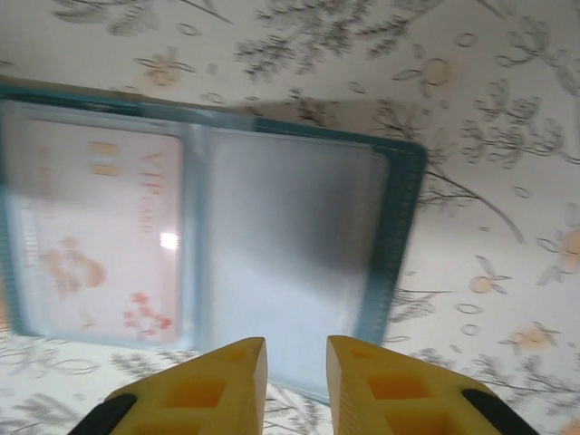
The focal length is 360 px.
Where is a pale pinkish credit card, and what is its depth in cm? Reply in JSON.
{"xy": [105, 185], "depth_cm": 12.6}
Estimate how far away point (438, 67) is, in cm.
12.3
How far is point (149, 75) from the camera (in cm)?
12.4
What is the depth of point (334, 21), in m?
0.119
